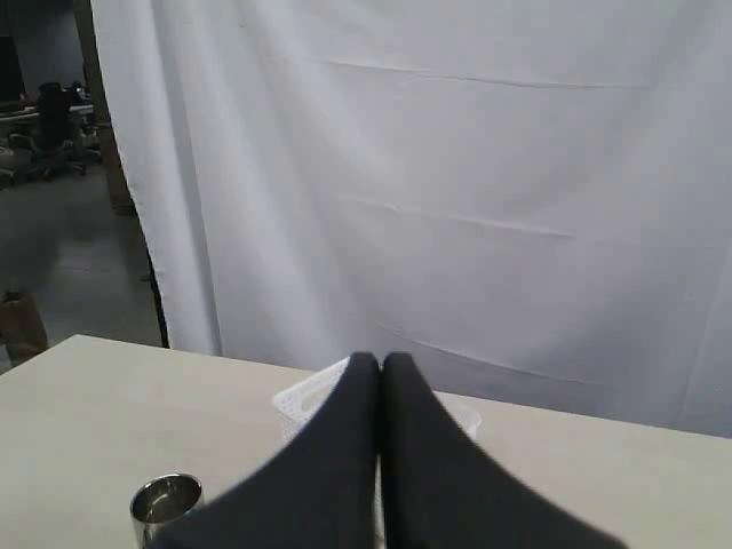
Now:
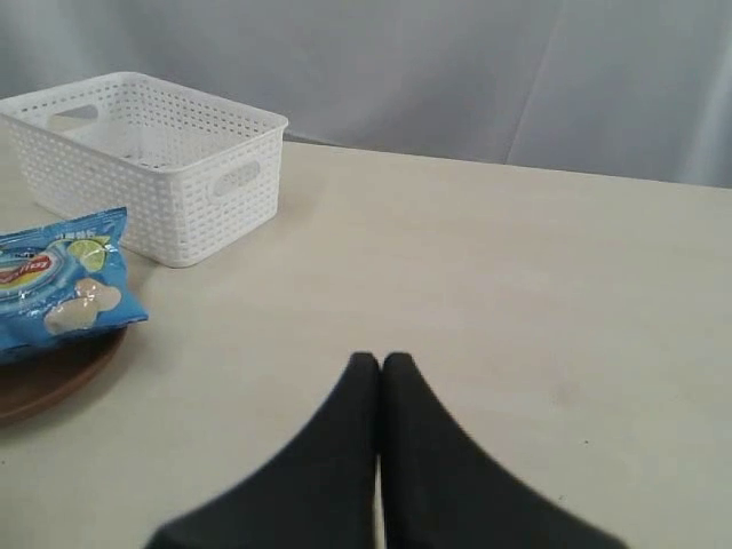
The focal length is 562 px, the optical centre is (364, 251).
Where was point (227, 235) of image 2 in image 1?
hidden
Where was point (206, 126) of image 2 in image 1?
hidden
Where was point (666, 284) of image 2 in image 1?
out of view
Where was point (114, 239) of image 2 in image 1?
hidden
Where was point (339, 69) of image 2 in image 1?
[515, 308]
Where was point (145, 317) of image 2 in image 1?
out of view
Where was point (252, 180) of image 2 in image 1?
hidden
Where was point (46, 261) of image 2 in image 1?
out of view
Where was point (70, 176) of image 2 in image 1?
hidden
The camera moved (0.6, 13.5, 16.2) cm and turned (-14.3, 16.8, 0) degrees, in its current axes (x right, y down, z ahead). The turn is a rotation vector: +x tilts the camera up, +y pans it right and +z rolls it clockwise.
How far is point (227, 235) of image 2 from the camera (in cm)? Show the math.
Same point in image 1: hidden, so can't triangulate
Estimated depth ~ 48.5 cm
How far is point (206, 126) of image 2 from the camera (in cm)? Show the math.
Same point in image 1: hidden, so can't triangulate
Estimated depth ~ 56.3 cm
